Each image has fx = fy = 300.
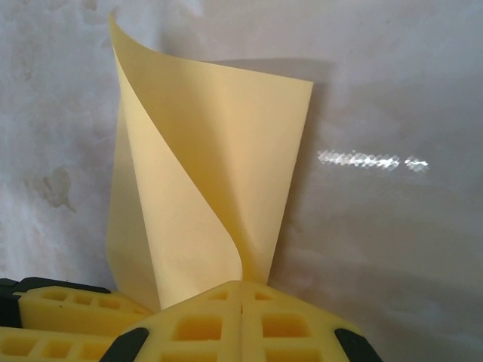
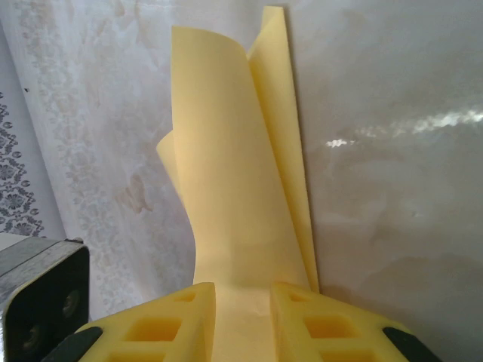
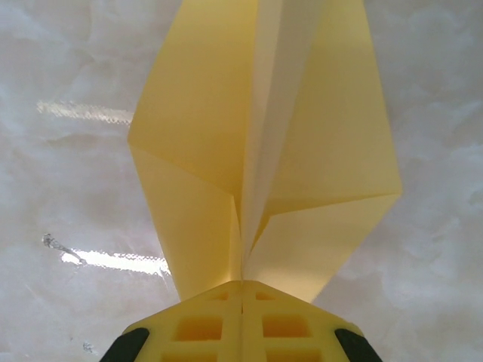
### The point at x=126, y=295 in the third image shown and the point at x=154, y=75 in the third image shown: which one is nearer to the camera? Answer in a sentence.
It looks like the point at x=154, y=75 in the third image shown is nearer.

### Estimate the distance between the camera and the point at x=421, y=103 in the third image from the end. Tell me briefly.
Roughly 6.9 centimetres from the viewpoint.

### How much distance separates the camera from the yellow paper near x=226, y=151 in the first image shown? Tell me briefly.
9.8 centimetres, roughly.

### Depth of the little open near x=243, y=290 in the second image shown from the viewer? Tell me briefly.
Close to 10.2 centimetres.

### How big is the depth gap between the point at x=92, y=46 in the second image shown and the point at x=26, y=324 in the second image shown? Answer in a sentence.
It's 11.3 centimetres farther away.

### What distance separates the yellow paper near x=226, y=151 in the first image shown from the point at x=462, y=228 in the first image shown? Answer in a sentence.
It's about 6.7 centimetres.

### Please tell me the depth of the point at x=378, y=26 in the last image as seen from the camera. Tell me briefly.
Estimated at 11.2 centimetres.

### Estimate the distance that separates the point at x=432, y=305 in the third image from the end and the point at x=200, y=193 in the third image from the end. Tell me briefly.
Estimated: 7.3 centimetres.

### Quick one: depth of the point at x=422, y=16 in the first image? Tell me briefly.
About 6.6 centimetres.

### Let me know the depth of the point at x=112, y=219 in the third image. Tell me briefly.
12.7 centimetres or so.

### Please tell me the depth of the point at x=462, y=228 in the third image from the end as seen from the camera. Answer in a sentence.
It's about 6.7 centimetres away.

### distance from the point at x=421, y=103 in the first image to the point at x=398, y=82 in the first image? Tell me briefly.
approx 0.7 centimetres

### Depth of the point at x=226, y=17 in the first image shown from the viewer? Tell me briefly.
Roughly 9.7 centimetres from the viewpoint.

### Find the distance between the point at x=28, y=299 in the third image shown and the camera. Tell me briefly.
About 13.4 centimetres.

